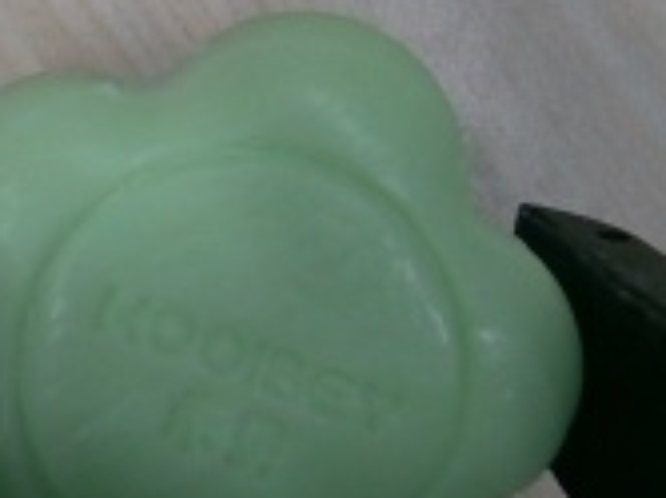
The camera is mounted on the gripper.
Checking the spot at (652, 173) against the spot at (49, 280), the farther from the camera turns out to be the spot at (652, 173).
Checking the spot at (157, 348) against the spot at (97, 17), the farther from the camera turns out to be the spot at (97, 17).
Checking the spot at (652, 21) against the spot at (185, 276), the farther from the camera turns out to be the spot at (652, 21).
The spot at (552, 312) sits seventy-six millimetres from the camera.
Straight-line distance, the spot at (652, 173) to the spot at (49, 280): eighty-seven millimetres.
From the spot at (652, 21) to the spot at (552, 312) it is sixty-one millimetres.
A string stretched from the spot at (185, 276) to the spot at (157, 348) would measure six millimetres.
